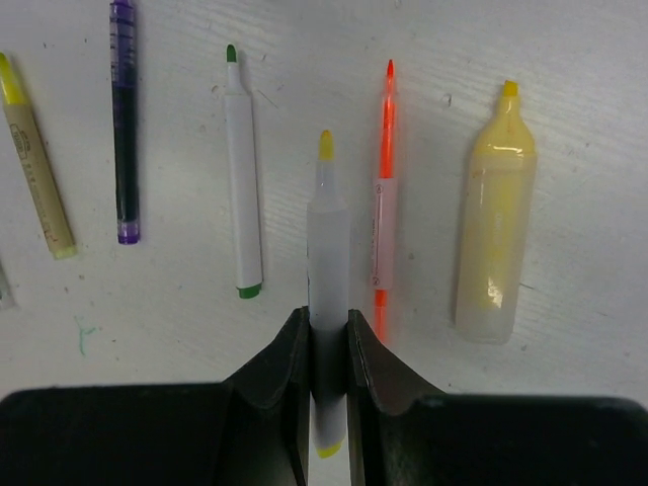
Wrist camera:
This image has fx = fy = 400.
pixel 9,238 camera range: 23 cm
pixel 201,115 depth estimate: 18 cm
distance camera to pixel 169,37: 18 cm
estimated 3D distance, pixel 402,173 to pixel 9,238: 23 cm
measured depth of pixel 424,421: 4 cm
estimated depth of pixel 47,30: 19 cm
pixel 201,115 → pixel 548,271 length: 17 cm
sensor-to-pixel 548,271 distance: 17 cm
